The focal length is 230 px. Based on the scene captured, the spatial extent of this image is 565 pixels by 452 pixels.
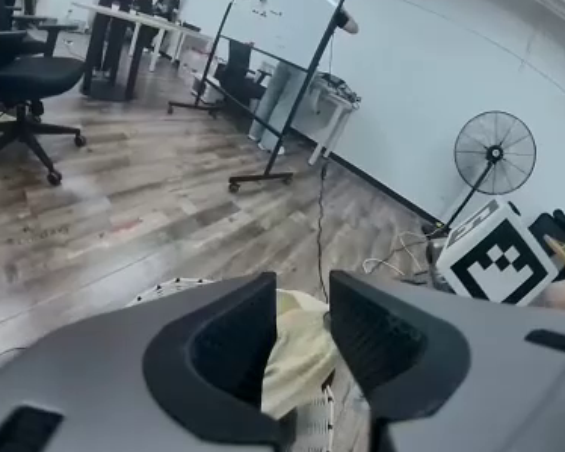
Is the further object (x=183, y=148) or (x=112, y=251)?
(x=183, y=148)

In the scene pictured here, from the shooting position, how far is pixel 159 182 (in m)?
1.17

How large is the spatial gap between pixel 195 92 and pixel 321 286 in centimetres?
265.8

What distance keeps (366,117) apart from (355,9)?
1.33m

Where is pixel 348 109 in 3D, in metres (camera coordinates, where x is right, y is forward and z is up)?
(0.654, 1.986, 1.135)

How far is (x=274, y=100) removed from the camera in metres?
1.84

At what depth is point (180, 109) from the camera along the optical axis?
1981mm

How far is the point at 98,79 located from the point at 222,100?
4.683 ft

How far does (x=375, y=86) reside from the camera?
2.07 meters

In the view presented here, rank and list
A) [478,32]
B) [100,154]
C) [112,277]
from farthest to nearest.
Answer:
1. [478,32]
2. [100,154]
3. [112,277]

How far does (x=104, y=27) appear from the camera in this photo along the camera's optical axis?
134.5 cm

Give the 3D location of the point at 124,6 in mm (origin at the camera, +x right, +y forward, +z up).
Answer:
(-1539, 1235, 1856)

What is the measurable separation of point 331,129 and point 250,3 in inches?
54.09

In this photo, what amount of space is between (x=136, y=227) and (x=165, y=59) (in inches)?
166.93

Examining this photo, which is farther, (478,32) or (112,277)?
(478,32)

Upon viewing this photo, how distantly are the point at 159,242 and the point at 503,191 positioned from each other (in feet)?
8.77

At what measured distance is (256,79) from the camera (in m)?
2.36

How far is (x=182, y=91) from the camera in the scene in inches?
94.06

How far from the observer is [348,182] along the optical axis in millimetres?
2322

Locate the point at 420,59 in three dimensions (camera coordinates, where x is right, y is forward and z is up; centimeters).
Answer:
(147.8, 171.5, 168.6)

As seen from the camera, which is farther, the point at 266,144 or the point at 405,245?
the point at 266,144

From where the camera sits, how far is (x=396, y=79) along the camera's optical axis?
192.6 centimetres

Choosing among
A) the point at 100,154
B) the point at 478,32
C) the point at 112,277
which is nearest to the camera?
the point at 112,277
